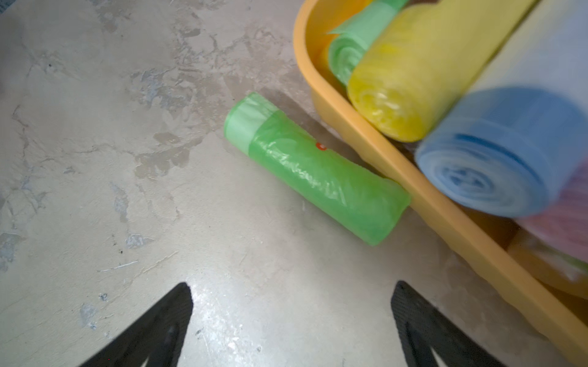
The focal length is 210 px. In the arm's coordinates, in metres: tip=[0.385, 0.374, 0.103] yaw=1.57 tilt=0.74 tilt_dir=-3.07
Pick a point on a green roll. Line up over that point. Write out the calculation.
Green roll: pixel (314, 171)
Spot straight below the gripper: (298, 274)
Gap right in the picture ≈ 0.014 m
Gap up in the picture ≈ 0.074 m
Picture right, in the arm's axes = (cos(yaw), sin(yaw)) = (cos(1.57), sin(1.57)) = (0.001, 1.000)
Picture up, in the arm's axes = (-sin(yaw), cos(yaw)) = (-1.000, 0.001)
Move = gap right × picture right + gap up × picture up = 0.014 × (0.001, 1.000) + 0.074 × (-1.000, 0.001) = (-0.074, 0.014) m
Goal = tip + move = (0.385, 0.374) + (-0.074, 0.014) = (0.311, 0.388) m
Distance to move = √((-0.074)² + 0.014²) = 0.075 m
Lined up before moving (within 0.02 m)? 0.075 ≥ 0.02, so no
